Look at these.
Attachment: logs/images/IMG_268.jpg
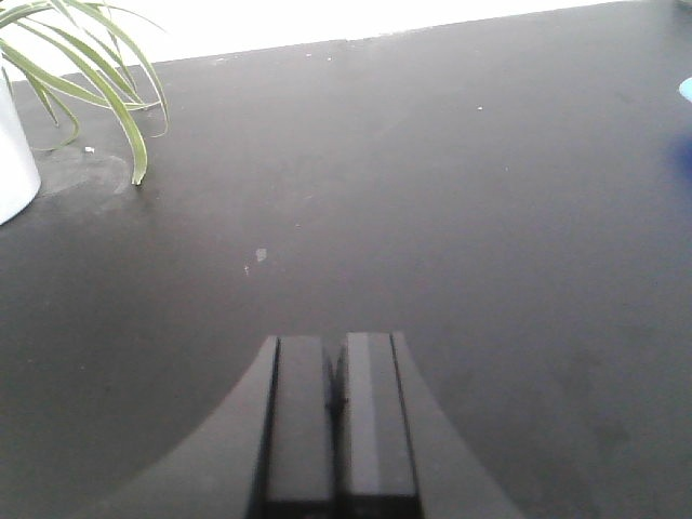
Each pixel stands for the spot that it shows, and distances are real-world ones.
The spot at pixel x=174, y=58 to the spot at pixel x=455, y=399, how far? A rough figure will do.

Around 0.68 meters, point to point.

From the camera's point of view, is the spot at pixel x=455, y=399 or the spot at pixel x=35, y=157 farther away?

My answer is the spot at pixel x=35, y=157.

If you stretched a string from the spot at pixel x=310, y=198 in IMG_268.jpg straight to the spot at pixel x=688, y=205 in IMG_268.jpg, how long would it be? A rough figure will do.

About 0.26 meters, straight-line.

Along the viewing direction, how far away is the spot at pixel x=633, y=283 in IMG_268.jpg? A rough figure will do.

It's about 0.31 meters away.

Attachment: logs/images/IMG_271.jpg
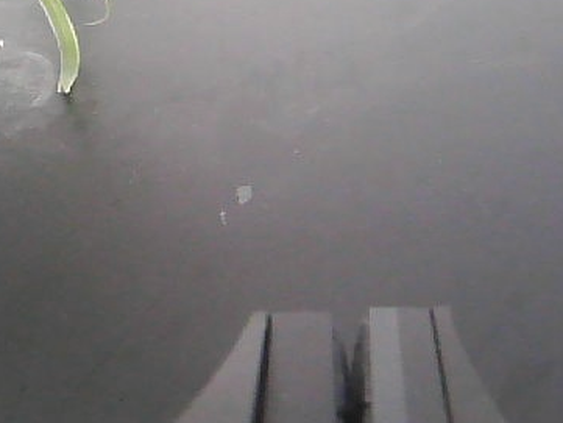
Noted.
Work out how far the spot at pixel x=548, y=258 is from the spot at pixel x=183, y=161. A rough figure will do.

roughly 0.20 meters

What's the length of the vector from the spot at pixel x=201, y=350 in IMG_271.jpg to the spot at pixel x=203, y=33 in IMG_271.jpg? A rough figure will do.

Best guess: 0.29 meters.

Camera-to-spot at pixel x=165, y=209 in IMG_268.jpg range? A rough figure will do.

Close to 0.45 meters.

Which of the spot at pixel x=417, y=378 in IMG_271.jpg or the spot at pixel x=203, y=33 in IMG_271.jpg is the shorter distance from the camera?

The spot at pixel x=417, y=378 in IMG_271.jpg is closer.

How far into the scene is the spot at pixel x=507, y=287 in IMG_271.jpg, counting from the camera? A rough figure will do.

Roughly 0.30 meters from the viewpoint.

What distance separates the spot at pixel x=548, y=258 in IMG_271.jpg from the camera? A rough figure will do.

It's roughly 0.31 meters from the lens.

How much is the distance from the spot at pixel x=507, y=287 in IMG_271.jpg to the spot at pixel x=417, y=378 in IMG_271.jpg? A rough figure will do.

Approximately 0.21 meters.

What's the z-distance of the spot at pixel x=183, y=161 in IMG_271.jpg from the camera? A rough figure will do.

0.41 meters from the camera.

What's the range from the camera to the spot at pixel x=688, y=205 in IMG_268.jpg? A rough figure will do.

It's about 0.35 meters away.

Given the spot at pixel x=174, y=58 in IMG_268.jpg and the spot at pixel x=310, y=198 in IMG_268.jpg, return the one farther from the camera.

The spot at pixel x=174, y=58 in IMG_268.jpg is the farther one.

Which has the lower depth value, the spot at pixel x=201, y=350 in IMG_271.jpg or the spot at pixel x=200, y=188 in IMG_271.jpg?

The spot at pixel x=201, y=350 in IMG_271.jpg is closer.

